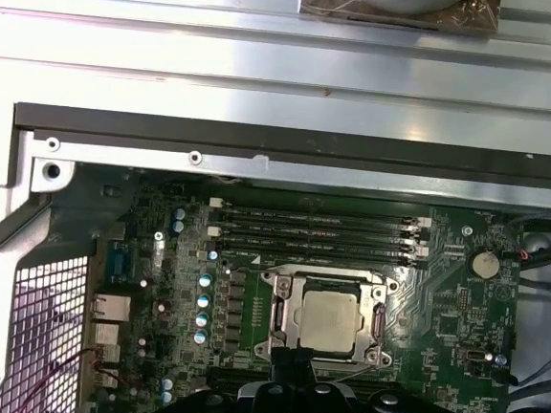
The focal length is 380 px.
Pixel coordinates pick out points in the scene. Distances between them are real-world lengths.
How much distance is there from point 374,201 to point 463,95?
0.123m

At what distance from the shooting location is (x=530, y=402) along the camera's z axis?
29.5 centimetres

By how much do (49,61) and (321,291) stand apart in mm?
278

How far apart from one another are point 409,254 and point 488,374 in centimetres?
11.1

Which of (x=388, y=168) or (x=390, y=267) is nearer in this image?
(x=388, y=168)

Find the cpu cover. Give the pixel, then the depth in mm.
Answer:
[283,315], 273 mm

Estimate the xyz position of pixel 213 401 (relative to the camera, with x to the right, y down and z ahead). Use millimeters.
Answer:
(-17, 54, 103)

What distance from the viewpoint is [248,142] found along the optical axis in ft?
0.432

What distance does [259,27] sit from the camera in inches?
12.15

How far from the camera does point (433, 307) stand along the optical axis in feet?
0.932

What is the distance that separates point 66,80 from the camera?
0.299m

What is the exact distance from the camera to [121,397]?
0.271 metres

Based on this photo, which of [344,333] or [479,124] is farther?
[479,124]

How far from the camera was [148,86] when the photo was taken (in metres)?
0.303

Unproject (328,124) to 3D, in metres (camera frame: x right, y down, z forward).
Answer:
(0.043, -0.066, 0.311)

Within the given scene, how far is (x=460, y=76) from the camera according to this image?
31.5 cm

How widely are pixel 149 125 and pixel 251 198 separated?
153mm

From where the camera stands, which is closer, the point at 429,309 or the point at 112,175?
the point at 112,175
